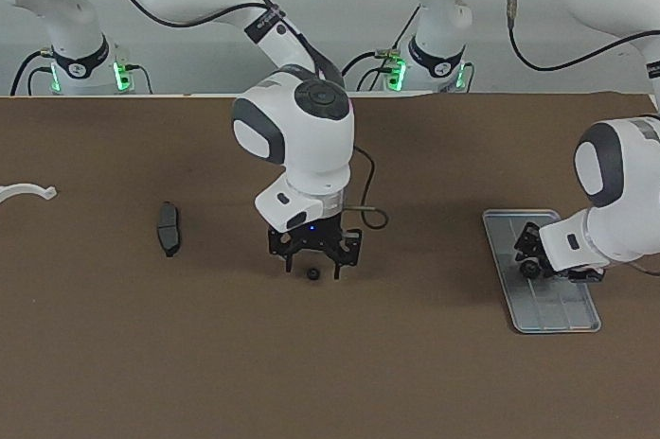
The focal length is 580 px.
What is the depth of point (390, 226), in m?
1.05
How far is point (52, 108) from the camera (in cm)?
121.2
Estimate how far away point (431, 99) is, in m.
1.24
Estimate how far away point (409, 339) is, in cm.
92.5
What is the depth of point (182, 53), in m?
1.94
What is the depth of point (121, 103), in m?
1.23
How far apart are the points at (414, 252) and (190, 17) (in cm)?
54.5
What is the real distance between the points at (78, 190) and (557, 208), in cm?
89.3
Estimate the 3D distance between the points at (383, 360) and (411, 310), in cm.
10.4
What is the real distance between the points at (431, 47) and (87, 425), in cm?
101.8
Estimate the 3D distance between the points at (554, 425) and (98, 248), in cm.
77.5
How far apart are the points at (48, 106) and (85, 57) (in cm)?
14.1
